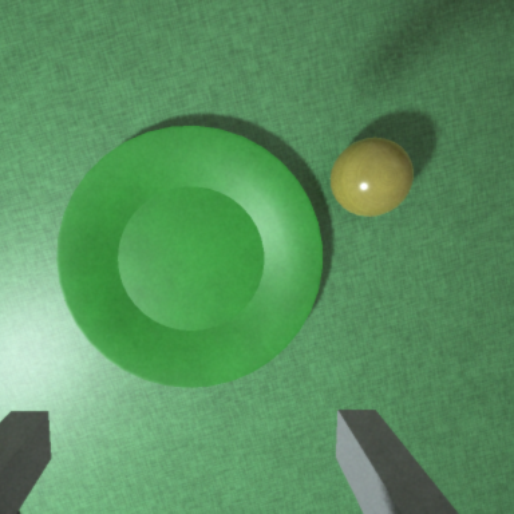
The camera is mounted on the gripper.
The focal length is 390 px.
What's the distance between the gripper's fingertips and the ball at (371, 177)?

25.4 cm.

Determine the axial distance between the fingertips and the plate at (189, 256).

25.1 cm.

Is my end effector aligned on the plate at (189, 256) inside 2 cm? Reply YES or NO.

NO.

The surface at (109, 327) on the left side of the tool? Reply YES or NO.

YES.

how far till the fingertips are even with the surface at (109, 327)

24.0 cm.

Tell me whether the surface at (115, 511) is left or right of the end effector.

Left.

